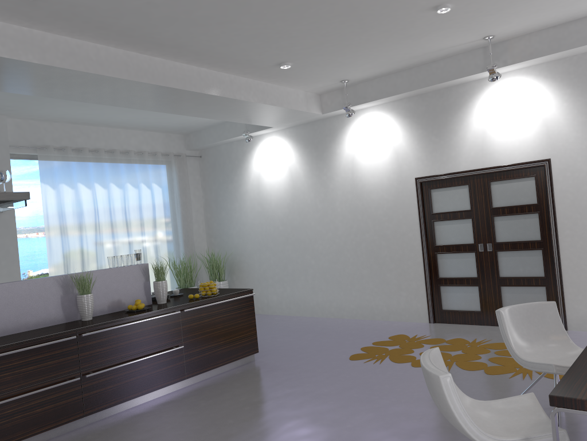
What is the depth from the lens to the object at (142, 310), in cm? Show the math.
Edge pixels: (126, 311), (151, 308)
Physical size across the line of sight ≈ 25.6 cm
Size in pixels = √((151 - 126)² + (311 - 308)²) = 25 px
Focal length ≈ 510 px
Distance = focal length × physical size / size in pixels = 510 × 25.6 / 25 = 522.2 cm
